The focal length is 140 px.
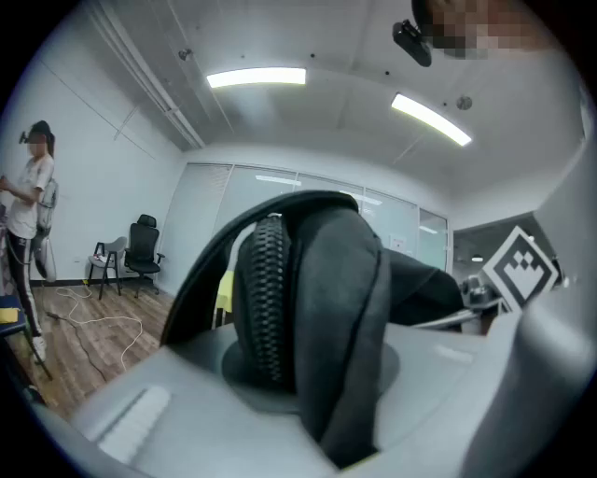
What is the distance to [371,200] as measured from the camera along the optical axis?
7.121 ft

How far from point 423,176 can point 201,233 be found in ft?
14.56

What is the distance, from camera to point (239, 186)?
2.14 m

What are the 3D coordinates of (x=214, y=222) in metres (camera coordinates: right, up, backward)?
(-1.371, 0.257, -2.037)

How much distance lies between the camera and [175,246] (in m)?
1.96

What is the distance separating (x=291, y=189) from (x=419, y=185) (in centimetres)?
257.8

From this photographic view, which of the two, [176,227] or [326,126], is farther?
[326,126]

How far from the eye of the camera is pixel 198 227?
6.619 ft

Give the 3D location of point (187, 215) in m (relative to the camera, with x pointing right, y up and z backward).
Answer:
(-1.961, 0.409, -2.044)

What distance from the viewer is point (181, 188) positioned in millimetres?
2118

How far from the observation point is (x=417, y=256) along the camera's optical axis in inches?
80.81

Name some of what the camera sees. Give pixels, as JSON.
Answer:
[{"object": "person", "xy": [34, 205]}]

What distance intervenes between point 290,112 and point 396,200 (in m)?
2.61

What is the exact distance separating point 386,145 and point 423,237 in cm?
199.6

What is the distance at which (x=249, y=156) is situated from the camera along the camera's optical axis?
2225 millimetres

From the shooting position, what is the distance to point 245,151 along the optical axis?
2238 mm
